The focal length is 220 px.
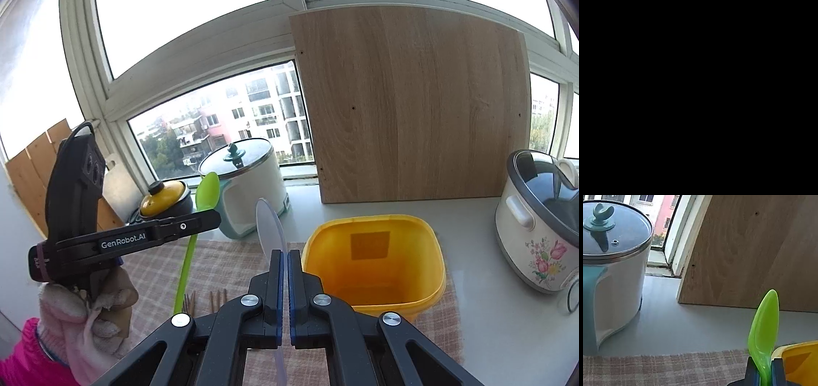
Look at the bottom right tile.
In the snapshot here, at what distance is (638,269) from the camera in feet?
0.976

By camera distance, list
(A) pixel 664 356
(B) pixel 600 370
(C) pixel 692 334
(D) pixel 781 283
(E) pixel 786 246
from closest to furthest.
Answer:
(B) pixel 600 370
(A) pixel 664 356
(C) pixel 692 334
(E) pixel 786 246
(D) pixel 781 283

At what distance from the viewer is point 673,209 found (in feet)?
1.494

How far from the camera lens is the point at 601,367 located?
0.929 feet

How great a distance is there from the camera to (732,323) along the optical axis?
441 mm

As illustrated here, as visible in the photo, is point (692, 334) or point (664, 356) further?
point (692, 334)

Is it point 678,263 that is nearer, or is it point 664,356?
point 664,356

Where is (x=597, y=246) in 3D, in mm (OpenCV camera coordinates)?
(-125, -52, 241)

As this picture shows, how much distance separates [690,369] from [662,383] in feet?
0.168

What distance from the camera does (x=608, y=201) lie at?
33.2cm

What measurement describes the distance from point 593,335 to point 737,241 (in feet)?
0.920

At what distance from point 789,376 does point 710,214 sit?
28.2 cm

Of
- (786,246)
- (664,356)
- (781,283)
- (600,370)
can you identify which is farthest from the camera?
(781,283)

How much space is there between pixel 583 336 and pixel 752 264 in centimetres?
32.6

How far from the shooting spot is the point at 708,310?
17.71 inches

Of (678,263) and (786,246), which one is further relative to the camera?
(678,263)

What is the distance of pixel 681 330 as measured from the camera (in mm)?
388

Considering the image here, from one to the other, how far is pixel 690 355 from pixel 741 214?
0.248 meters

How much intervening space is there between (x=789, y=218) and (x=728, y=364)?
0.292m

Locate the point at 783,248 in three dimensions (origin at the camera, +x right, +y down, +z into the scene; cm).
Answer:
(16.5, -8.8, 42.4)

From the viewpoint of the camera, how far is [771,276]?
45.9 cm

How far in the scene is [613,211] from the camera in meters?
0.262

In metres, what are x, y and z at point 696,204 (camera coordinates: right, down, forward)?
(-0.014, -0.160, 0.397)
